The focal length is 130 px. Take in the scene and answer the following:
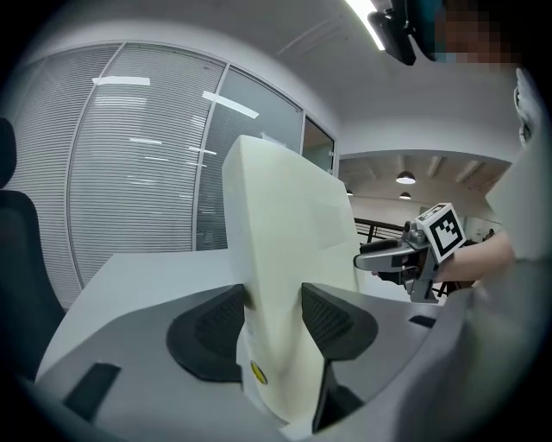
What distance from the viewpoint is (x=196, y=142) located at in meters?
0.824

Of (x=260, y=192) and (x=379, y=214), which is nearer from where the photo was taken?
(x=260, y=192)

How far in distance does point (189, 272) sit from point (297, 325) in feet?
1.405

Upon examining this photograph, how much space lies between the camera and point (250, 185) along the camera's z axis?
102 mm

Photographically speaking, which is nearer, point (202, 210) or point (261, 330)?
point (261, 330)

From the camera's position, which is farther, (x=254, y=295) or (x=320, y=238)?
(x=320, y=238)

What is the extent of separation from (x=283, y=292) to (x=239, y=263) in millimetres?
44

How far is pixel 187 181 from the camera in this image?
2.785 feet

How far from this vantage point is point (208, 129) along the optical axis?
2.796ft

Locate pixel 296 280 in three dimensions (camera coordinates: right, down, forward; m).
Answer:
(0.020, 0.053, 0.110)

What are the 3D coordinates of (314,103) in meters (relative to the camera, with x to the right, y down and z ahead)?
(0.613, -1.816, 1.540)

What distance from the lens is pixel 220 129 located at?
0.909 meters

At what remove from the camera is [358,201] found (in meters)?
3.751

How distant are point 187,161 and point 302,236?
1.075 metres

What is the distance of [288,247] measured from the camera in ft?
0.370

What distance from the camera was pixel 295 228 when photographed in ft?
0.396

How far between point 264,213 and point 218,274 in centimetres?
40.6
